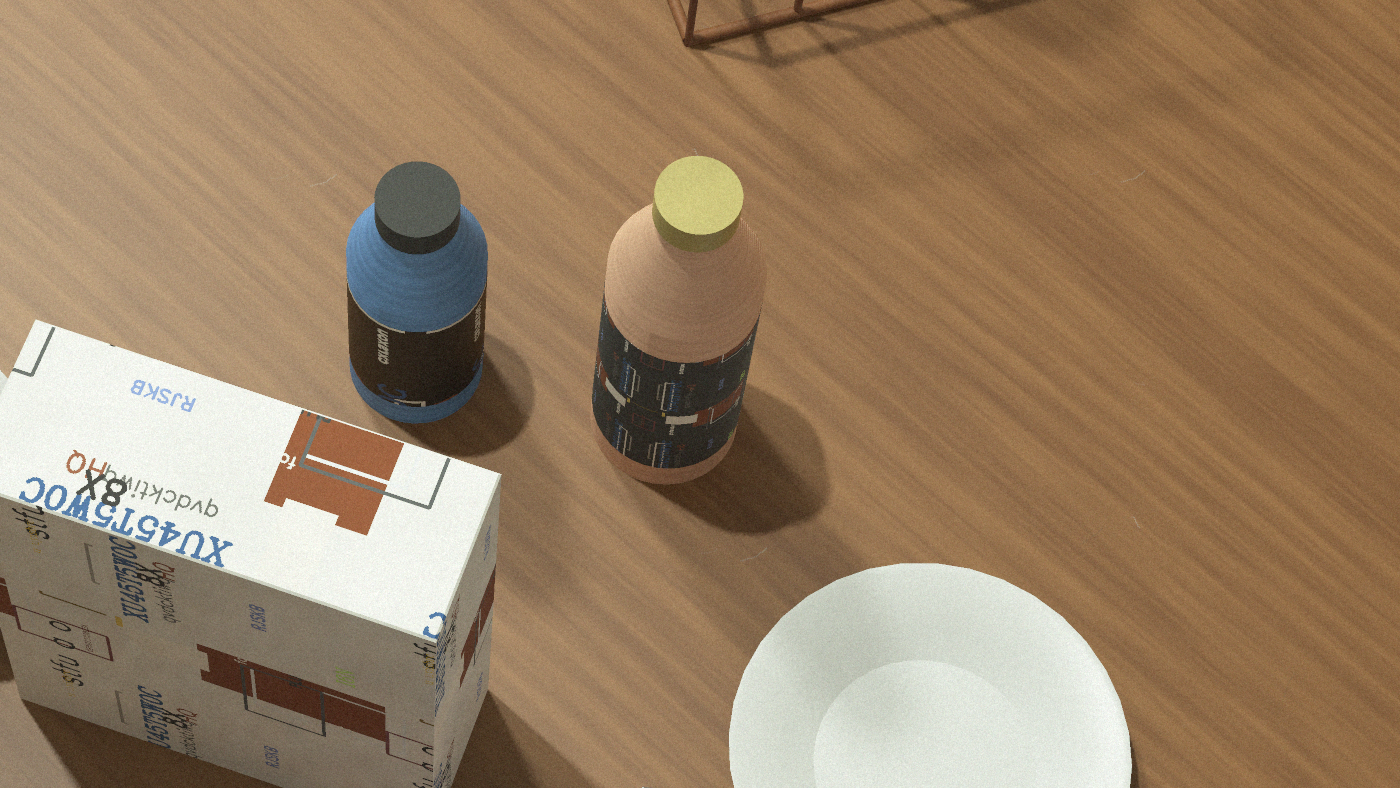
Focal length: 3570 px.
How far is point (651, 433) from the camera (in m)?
1.31
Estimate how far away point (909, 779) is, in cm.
129.9
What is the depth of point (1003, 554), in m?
1.34
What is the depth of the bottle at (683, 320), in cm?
125.9
